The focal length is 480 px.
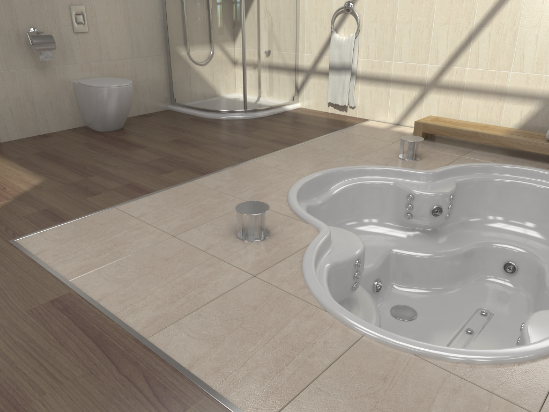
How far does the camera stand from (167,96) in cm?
452

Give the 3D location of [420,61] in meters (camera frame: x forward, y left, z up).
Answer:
(3.70, -1.14, 1.12)

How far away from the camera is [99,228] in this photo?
2205mm

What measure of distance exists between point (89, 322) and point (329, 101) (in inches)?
128

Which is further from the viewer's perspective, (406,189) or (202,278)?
(406,189)

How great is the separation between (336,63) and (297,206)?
2.20 m

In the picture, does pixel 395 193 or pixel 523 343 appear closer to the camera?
pixel 523 343

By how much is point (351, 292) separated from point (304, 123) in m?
2.18

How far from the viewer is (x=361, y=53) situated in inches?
158

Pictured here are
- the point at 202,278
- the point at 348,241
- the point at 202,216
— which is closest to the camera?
the point at 202,278

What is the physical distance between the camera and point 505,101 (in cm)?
337

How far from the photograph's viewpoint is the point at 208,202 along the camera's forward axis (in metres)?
2.48

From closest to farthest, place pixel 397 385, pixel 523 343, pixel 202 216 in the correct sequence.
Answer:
pixel 397 385, pixel 523 343, pixel 202 216

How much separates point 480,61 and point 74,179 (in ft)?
9.39

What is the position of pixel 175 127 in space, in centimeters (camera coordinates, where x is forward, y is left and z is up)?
(393, 82, 65)

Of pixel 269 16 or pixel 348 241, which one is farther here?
pixel 269 16

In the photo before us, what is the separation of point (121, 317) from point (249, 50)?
9.81 ft

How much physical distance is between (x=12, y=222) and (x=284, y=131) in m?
2.13

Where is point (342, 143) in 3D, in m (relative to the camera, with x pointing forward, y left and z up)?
(3.48, -0.50, 0.46)

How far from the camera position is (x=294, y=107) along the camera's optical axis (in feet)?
15.0

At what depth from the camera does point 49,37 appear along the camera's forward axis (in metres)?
3.46

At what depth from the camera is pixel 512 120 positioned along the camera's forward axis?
338cm

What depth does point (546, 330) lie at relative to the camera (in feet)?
5.23
